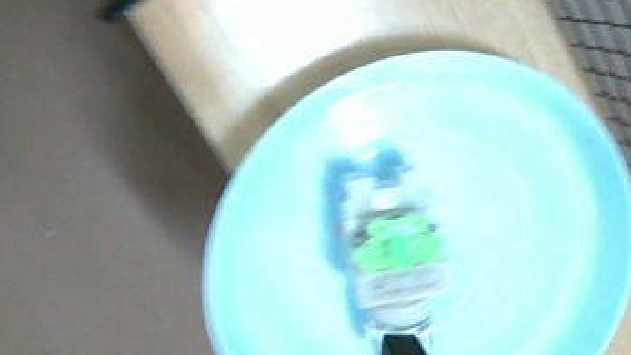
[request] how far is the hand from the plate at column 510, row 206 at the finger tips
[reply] 0.199 m
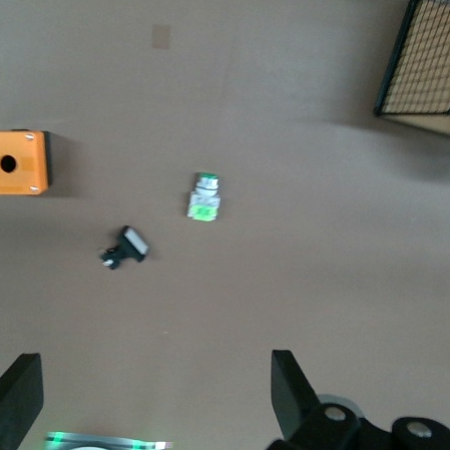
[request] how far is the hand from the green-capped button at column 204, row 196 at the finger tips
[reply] 0.383 m
